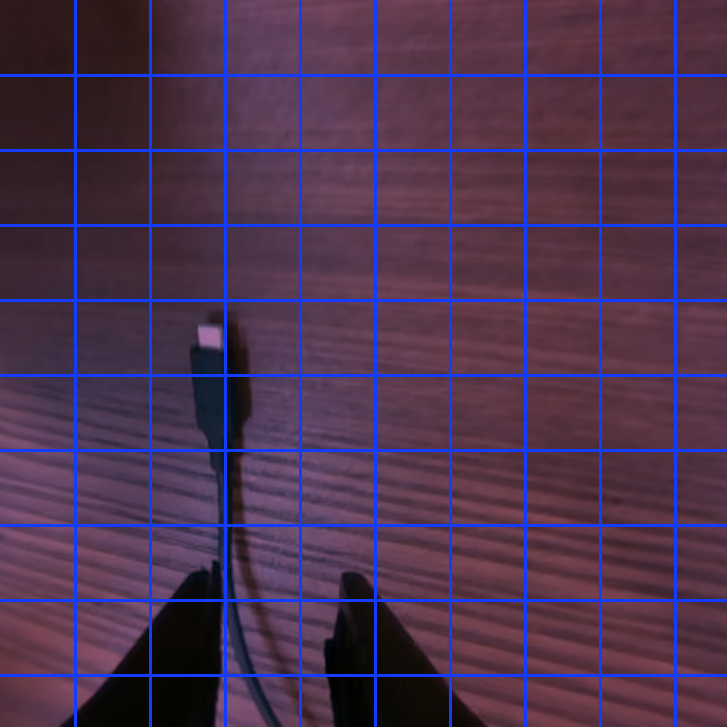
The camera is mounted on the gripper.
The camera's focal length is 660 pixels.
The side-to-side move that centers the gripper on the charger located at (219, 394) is 0.6 in left.
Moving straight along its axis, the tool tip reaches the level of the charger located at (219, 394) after 3.1 in.
